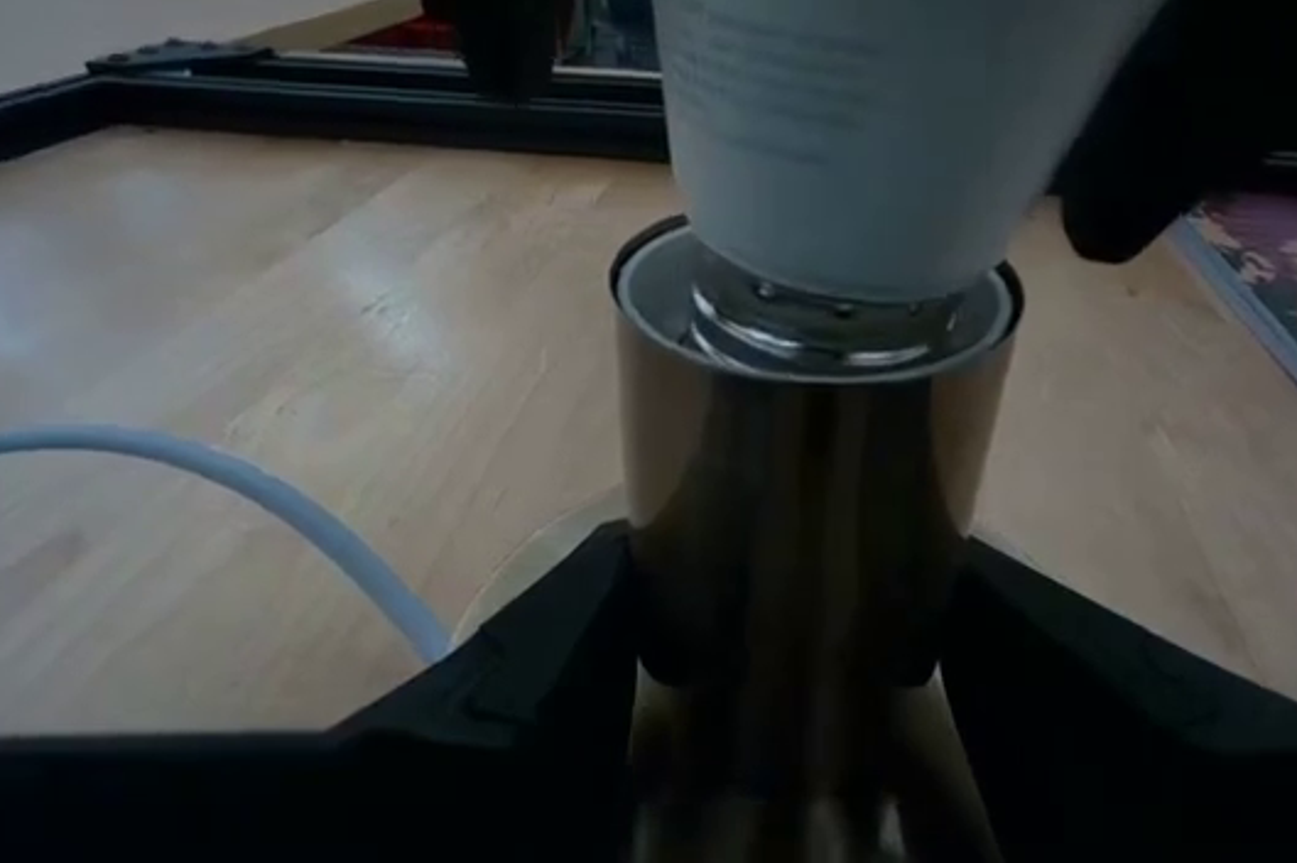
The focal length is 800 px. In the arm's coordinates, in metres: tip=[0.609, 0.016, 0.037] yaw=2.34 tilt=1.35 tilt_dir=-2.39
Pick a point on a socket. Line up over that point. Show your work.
Socket: pixel (815, 494)
Where the gripper would land: (772, 716)
Gap right in the picture ≈ -0.003 m
Gap up in the picture ≈ -0.025 m (measured parallel to the ground, though from here the point appears above the landing spot)
Picture right, in the arm's axes = (cos(yaw), sin(yaw)) = (cos(2.34), sin(2.34)) = (-0.696, 0.718)
Picture up, in the arm's axes = (-sin(yaw), cos(yaw)) = (-0.718, -0.696)
Move = gap right · picture right + gap up · picture up = -0.003 · (-0.696, 0.718) + (-0.025) · (-0.718, -0.696) = (0.020, 0.015) m
Target = tip + move = (0.609, 0.016) + (0.020, 0.015) = (0.629, 0.031) m
Distance to move = √(0.020² + 0.015²) = 0.025 m
Lined up before moving (within 0.02 m)? 0.025 ≥ 0.02, so no
